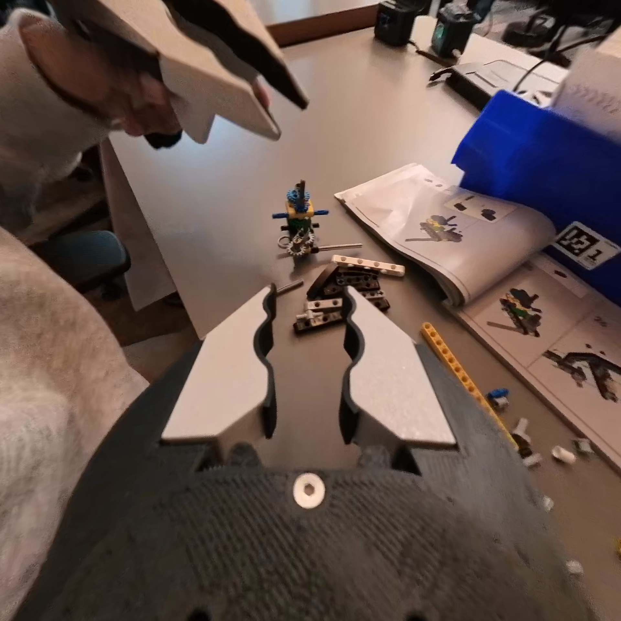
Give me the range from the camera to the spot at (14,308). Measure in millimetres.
161 millimetres
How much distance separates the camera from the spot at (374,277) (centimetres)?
24.6 centimetres
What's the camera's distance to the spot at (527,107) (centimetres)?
21.1 centimetres
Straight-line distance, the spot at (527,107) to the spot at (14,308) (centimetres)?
39.7 centimetres
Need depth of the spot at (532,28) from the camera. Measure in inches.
85.8 inches
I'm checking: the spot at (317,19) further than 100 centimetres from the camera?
no
